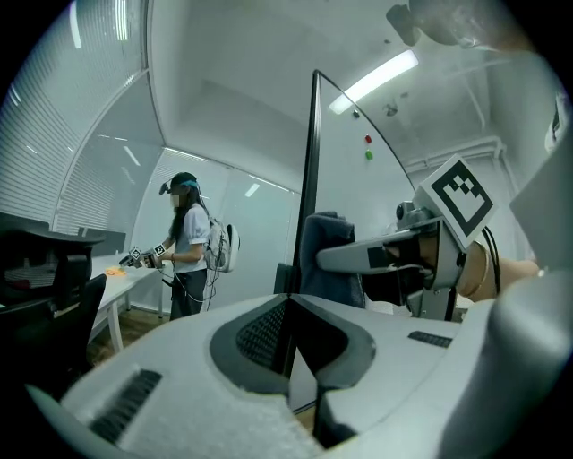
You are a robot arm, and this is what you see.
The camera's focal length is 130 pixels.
> Is it point (259, 215) or the cloth seen at (332, 285) that's farther from the camera? Reply in plain English.
Of point (259, 215) and the cloth seen at (332, 285), the more distant from the viewpoint is point (259, 215).
> What is the Euclidean distance between point (235, 284) and the cloth seen at (332, 285)? Reply in plain English.
From point (235, 284) to the cloth seen at (332, 285) it is 2.04 metres.
> distance camera point (254, 186)
Reply in plain English.
Measured from the camera, point (254, 186) is 2.15 metres away.
> Which is closer to where the photo was taken from, point (286, 171) or point (235, 284)? Reply in plain English.
Out of point (286, 171) and point (235, 284), closest to the camera is point (235, 284).
> What distance is point (220, 168) from the camera at? Reply in plain English.
The distance between the lens and point (220, 168) is 1.87 metres.
> How far does point (312, 147) lie from the point of view of this shot? Reply in plain English.
The estimated depth of point (312, 147) from the camera is 0.21 metres.
